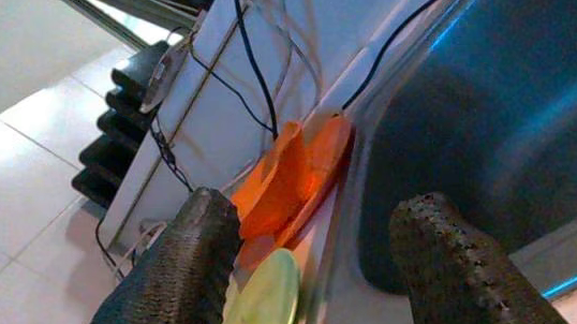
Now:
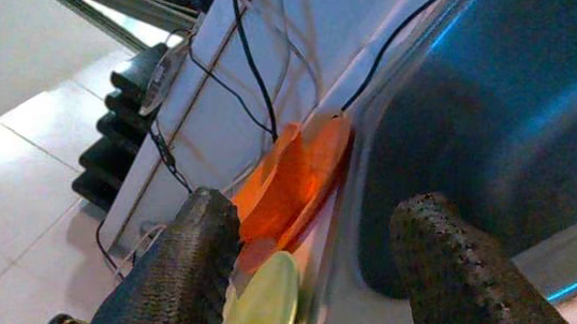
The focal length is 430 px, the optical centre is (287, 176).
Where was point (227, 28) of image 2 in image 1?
[229, 26]
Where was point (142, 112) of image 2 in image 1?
[142, 109]
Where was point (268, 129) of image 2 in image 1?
[269, 127]
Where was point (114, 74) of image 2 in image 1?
[114, 71]
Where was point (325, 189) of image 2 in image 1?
[325, 187]
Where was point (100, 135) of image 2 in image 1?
[100, 133]
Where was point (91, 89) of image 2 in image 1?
[91, 86]
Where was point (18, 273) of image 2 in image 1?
[17, 269]
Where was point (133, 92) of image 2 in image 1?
[134, 90]
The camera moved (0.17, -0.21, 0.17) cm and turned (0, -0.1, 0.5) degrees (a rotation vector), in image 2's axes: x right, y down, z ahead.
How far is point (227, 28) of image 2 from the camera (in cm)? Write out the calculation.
Same point in image 1: (229, 26)
Lens distortion: small
Without the rotation = (229, 26) rotated by (0, 0.1, -0.5) degrees = (228, 27)
Shift in x = 228 - 227 = 1 px, too small to triangulate
Depth by eye ≈ 57.4 cm
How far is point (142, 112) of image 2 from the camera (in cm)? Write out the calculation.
Same point in image 1: (142, 109)
Lens distortion: small
Without the rotation = (142, 109) rotated by (0, 0.1, -0.5) degrees = (142, 110)
Shift in y = 110 - 112 = -2 px, too small to triangulate
Depth by eye ≈ 64.5 cm
